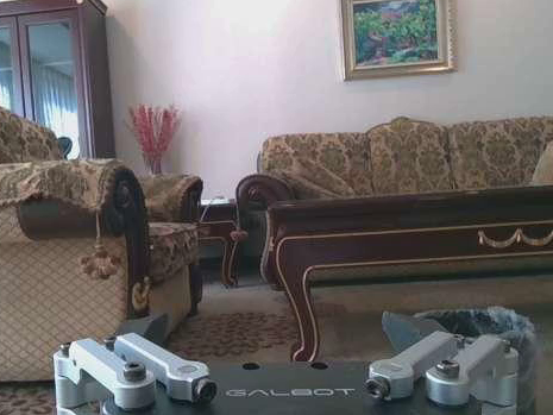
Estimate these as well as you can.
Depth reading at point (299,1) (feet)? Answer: 11.5 feet
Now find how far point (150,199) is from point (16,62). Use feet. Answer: 6.4 feet
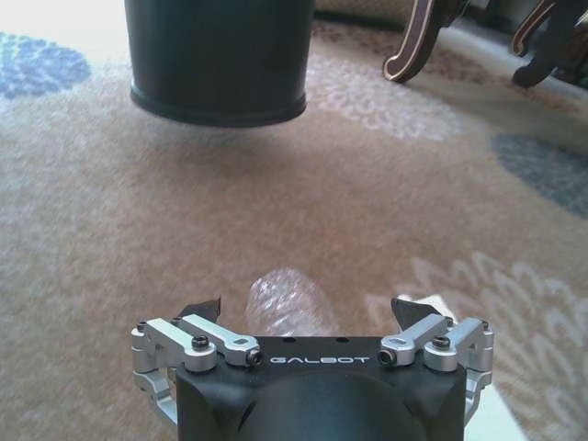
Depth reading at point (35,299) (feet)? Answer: 0.9 feet
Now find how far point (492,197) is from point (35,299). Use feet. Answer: 2.0 feet
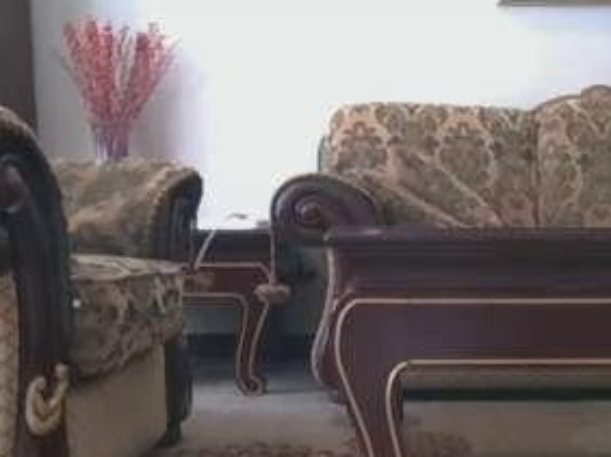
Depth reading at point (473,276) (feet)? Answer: 4.1 feet
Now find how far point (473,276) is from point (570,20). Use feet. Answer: 7.8 feet
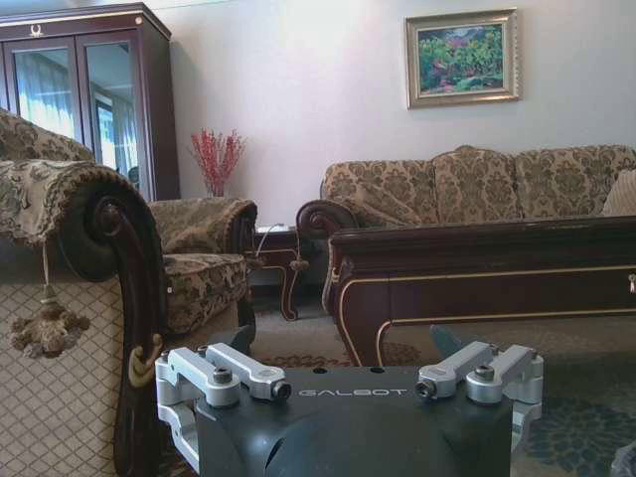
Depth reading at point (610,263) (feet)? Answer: 2.6 feet
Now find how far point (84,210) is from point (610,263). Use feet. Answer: 3.3 feet
